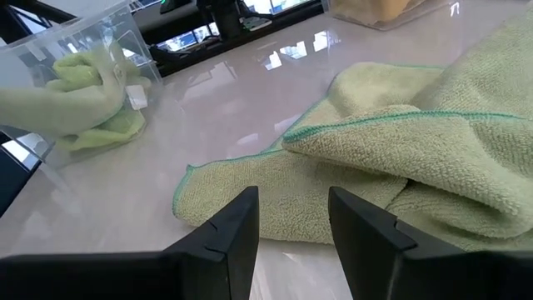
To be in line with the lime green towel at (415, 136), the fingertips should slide 0.071 m to the right.
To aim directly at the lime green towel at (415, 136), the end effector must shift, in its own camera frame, up.
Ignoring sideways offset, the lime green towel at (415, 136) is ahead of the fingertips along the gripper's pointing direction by 0.050 m.
